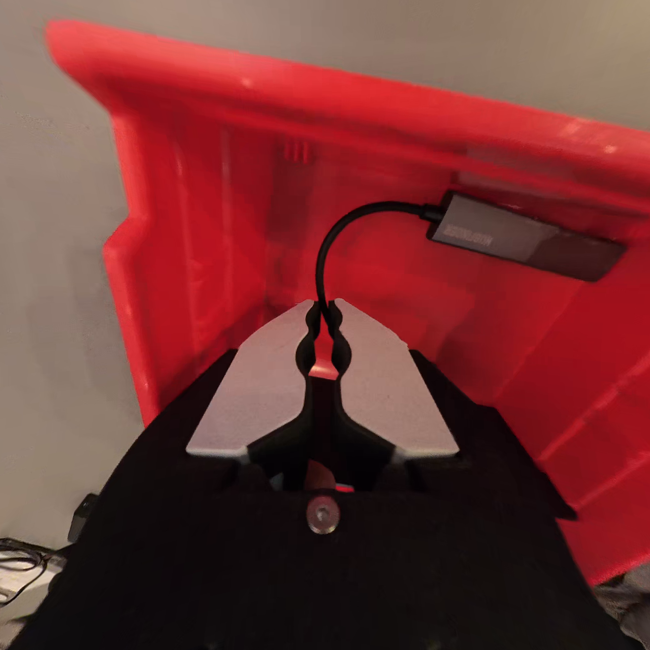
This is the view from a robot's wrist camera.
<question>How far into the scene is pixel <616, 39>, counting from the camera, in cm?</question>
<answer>10.9</answer>
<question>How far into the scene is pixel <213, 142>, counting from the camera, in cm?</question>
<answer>8.7</answer>
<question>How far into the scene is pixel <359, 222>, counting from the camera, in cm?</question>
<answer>15.0</answer>
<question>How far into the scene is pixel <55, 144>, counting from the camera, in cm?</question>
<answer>14.1</answer>
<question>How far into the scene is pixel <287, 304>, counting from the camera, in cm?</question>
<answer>17.8</answer>
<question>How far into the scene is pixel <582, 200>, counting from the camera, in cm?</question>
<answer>9.6</answer>
